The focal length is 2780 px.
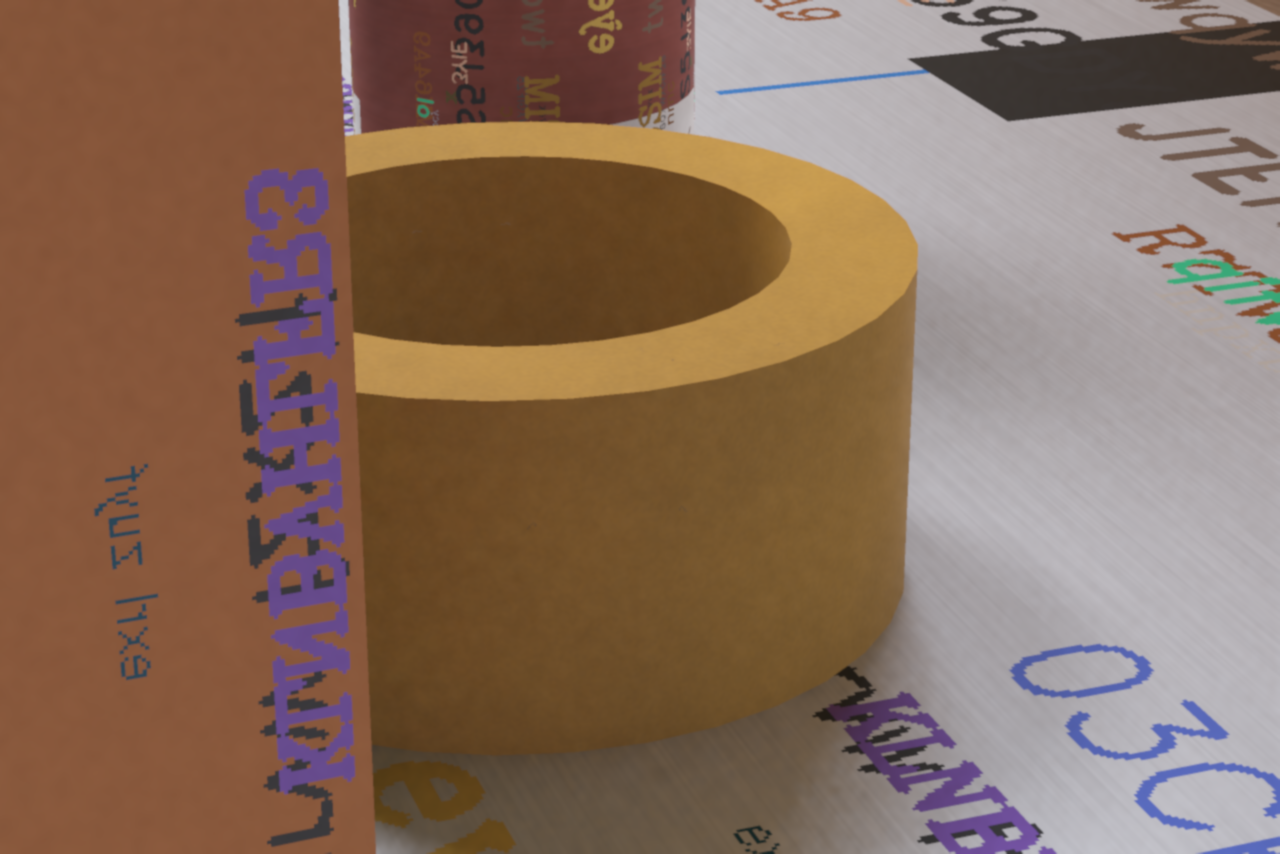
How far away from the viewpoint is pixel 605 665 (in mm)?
344

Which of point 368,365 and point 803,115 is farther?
point 803,115

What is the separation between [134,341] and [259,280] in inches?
0.45

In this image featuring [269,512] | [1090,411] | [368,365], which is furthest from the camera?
[1090,411]

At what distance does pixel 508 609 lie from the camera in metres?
0.339

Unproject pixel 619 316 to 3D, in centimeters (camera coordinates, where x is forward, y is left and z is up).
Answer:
(42.0, 0.3, 1.7)

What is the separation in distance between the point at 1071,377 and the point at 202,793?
0.795 feet

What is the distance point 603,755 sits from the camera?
0.347 m

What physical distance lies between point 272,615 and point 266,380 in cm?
2.2

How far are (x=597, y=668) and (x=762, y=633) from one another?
0.023 m

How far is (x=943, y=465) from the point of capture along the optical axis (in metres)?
0.428

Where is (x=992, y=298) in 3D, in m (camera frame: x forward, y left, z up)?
(0.494, -0.063, 0.023)

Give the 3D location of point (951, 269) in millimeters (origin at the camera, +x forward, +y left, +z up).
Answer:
(507, -57, 29)

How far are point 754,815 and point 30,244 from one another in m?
0.141

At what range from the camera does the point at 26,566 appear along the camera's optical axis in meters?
0.234

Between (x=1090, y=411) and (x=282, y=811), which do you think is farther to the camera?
(x=1090, y=411)

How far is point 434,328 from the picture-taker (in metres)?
0.421

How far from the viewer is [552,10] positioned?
0.491 metres

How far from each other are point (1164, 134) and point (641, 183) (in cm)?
20.5

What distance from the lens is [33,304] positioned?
0.225 meters

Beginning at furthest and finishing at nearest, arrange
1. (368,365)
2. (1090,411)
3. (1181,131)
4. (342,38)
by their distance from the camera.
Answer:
(342,38) > (1181,131) > (1090,411) > (368,365)

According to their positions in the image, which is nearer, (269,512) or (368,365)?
(269,512)

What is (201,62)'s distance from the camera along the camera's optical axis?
8.78 inches
